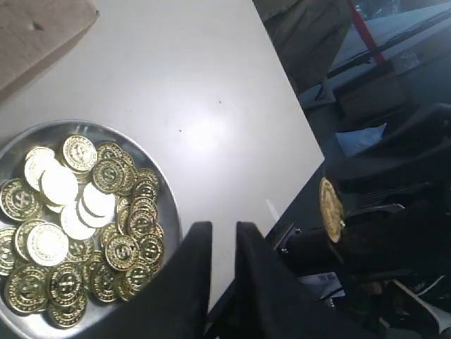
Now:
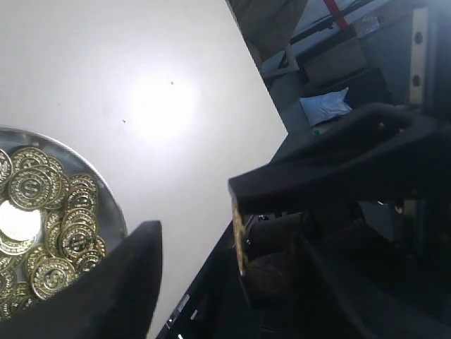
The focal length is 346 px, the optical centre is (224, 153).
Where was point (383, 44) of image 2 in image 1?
[423, 80]
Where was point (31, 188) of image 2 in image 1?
[109, 175]
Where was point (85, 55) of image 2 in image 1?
[152, 73]
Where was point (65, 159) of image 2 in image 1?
[135, 155]
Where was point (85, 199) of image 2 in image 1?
[149, 190]
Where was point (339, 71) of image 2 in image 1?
[377, 107]
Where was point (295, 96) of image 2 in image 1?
[331, 130]
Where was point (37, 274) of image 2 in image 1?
[110, 246]
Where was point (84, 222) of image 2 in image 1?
[147, 209]
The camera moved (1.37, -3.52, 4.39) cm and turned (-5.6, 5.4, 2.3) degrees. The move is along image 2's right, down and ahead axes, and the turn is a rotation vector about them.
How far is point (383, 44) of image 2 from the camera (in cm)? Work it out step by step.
Match in image 1: (423, 80)
Lens distortion: small
Corrected for the turn = (423, 80) rotated by (5.6, -5.4, -2.3) degrees = (383, 41)
Parallax in y = 41 - 44 = -3 px, too small to triangulate
Depth ≈ 298.5 cm
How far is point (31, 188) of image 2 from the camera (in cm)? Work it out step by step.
Match in image 1: (109, 175)
Lens distortion: small
Corrected for the turn = (109, 175) rotated by (5.6, -5.4, -2.3) degrees = (72, 147)
Parallax in x = 72 - 31 = 41 px
Pixels from centre = 72 - 224 = -152 px
Depth = (focal length * move right - pixels from centre * move ahead) / parallax = (346 * 1.37 - (-152) * 4.39) / 41 = (474.02 - (-667.28)) / 41 = 1141.3 / 41 = 27.8 cm
